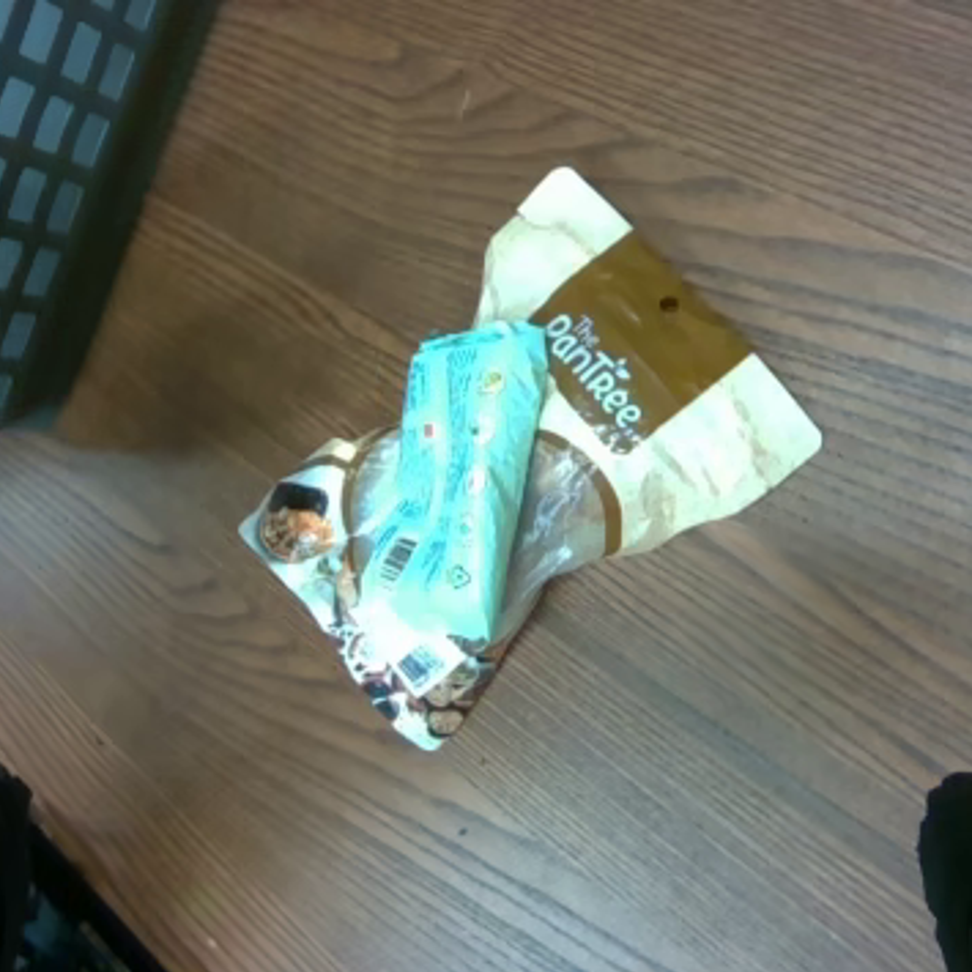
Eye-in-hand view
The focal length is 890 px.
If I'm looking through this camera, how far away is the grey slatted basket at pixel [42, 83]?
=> 0.416 m
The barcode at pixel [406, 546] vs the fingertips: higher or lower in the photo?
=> Higher
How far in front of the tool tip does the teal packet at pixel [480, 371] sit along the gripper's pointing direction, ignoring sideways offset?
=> 0.257 m
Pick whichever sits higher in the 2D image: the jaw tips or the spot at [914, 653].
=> The spot at [914, 653]
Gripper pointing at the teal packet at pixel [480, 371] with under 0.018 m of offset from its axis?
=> No
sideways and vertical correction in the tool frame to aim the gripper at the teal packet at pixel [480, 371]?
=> Left by 0.009 m, then down by 0.029 m
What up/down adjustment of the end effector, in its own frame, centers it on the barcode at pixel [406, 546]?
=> Down by 0.103 m
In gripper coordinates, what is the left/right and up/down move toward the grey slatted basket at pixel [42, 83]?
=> Left by 0.218 m, then up by 0.073 m
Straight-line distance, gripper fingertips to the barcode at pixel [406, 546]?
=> 0.276 m
